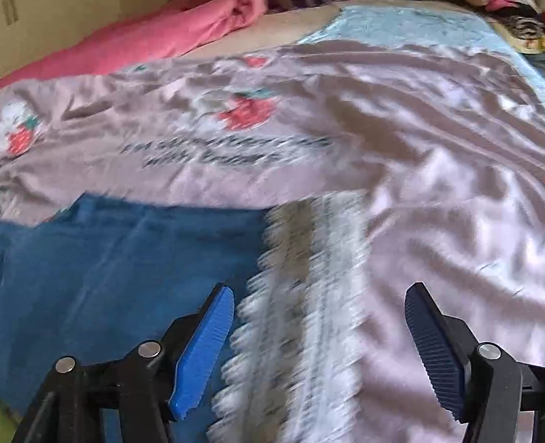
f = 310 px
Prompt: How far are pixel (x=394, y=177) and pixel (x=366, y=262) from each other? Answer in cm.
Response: 8.4 cm

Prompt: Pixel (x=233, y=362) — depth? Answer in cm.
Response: 15.9 cm

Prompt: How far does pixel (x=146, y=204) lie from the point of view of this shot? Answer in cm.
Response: 26.9 cm

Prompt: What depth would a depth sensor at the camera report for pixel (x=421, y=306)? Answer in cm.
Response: 9.0 cm

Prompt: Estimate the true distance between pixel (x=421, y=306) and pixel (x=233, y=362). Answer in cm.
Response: 11.1 cm

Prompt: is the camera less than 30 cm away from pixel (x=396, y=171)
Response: yes

